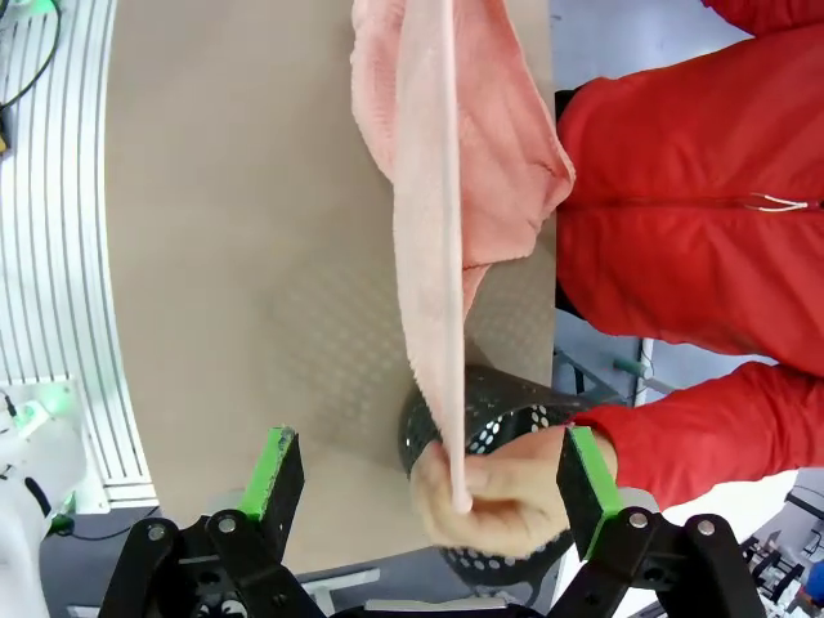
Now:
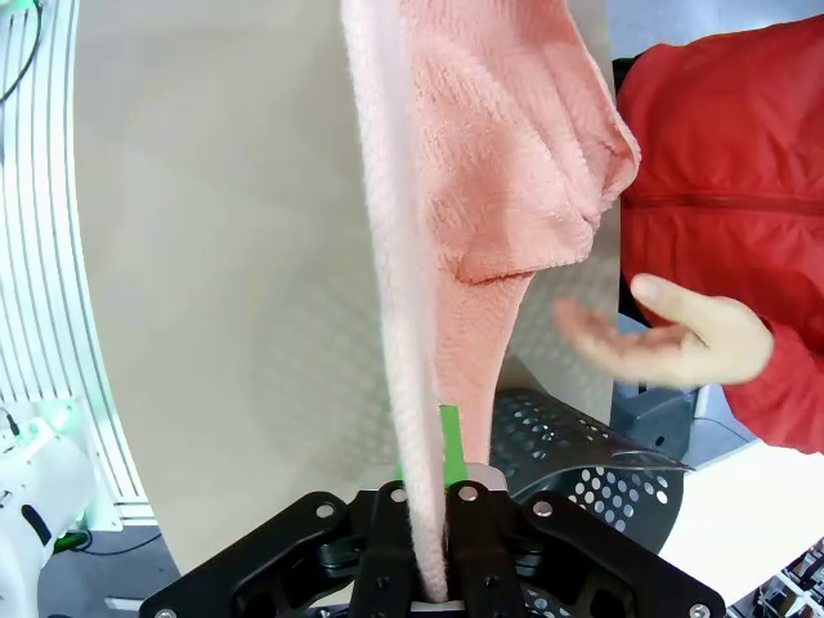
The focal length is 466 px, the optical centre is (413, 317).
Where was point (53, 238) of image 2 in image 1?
[61, 230]
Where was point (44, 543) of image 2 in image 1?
[45, 515]
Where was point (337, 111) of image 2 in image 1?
[332, 128]
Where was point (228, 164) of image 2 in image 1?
[240, 167]
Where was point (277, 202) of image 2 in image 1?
[280, 201]
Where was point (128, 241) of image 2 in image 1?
[148, 228]
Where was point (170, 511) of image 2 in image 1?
[168, 479]
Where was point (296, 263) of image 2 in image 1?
[294, 252]
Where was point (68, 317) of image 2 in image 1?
[71, 303]
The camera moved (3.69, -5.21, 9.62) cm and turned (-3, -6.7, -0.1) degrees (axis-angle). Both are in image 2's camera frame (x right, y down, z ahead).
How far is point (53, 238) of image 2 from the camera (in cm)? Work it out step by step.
Match in image 1: (61, 230)
Lens distortion: too large to triangulate
Depth by eye ≈ 49.7 cm
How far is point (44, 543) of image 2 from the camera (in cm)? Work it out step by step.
Match in image 1: (45, 515)
Lens distortion: too large to triangulate
Depth by eye ≈ 40.5 cm
